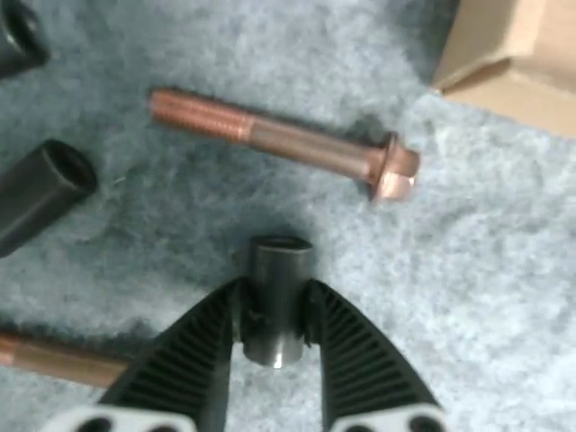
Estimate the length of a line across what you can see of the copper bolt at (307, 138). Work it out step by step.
True size: about 6.9 cm
Edge pixels: (170, 88), (414, 178)
Size in the image = sqrt((414 - 170)^2 + (178 - 88)^2) = 260 px
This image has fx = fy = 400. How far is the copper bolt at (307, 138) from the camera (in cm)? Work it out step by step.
Distance from the camera = focal length * true size / size in the image = 400 * 6.9 / 260 = 10.6 cm
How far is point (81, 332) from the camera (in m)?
0.123
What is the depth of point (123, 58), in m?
0.111
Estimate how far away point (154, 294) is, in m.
0.121
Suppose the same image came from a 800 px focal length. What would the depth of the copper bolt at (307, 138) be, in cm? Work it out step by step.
Distance from the camera = focal length * true size / size in the image = 800 * 6.9 / 260 = 21.2 cm
